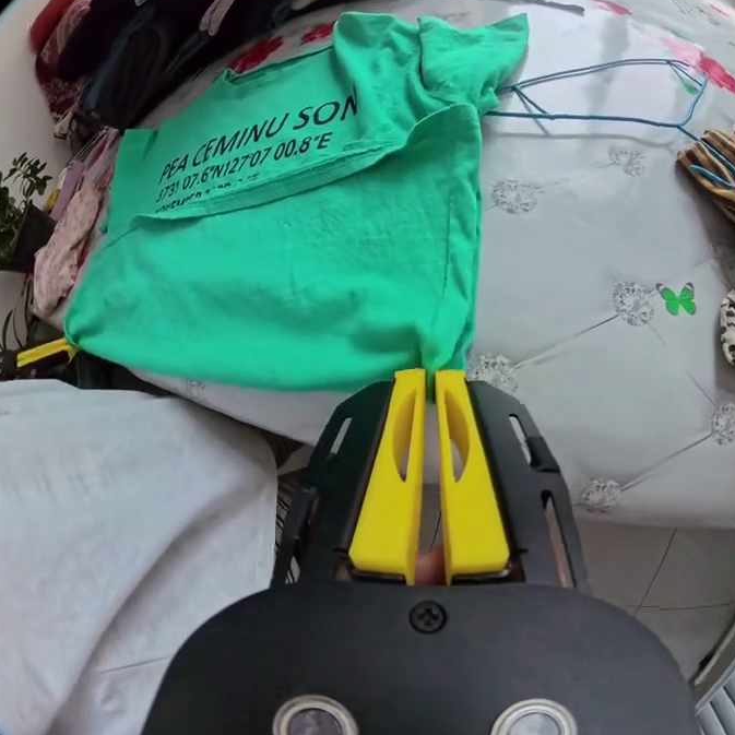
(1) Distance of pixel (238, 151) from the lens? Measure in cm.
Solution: 27.7 cm, roughly.
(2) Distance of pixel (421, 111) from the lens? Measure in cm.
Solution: 20.7 cm, roughly.
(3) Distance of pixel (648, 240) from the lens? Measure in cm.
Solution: 14.8 cm, roughly.
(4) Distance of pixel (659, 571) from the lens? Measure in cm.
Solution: 58.4 cm, roughly.
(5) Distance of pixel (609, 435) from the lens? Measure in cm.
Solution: 15.0 cm, roughly.
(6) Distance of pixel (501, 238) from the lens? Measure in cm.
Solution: 18.7 cm, roughly.
